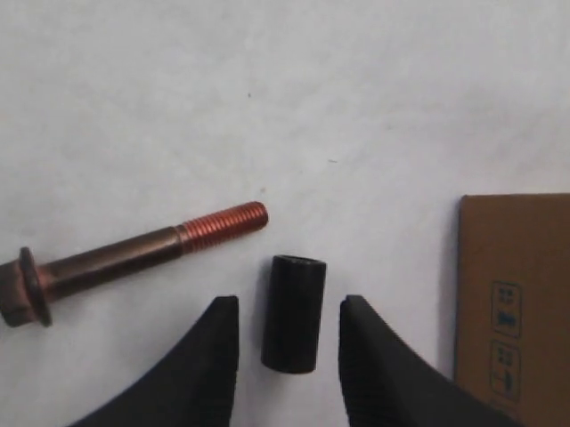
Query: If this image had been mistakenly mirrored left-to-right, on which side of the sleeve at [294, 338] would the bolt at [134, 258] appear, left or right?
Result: right
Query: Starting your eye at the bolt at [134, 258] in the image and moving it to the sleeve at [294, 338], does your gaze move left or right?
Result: right
